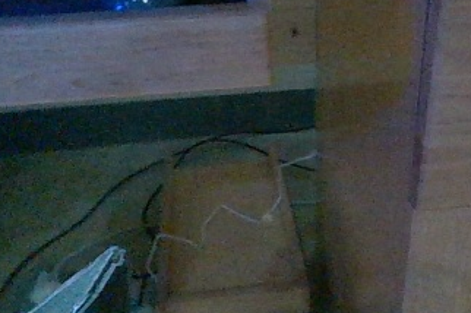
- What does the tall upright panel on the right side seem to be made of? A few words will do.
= Wood, or something wood-like
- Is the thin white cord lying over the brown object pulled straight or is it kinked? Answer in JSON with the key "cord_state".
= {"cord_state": "kinked"}
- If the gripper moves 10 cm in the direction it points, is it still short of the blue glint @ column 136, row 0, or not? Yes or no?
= Yes
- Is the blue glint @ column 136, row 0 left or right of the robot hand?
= left
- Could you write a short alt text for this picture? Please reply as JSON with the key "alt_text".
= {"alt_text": "Dim, grainy view of wooden surfaces with a thin white cord and dark cables running between them"}
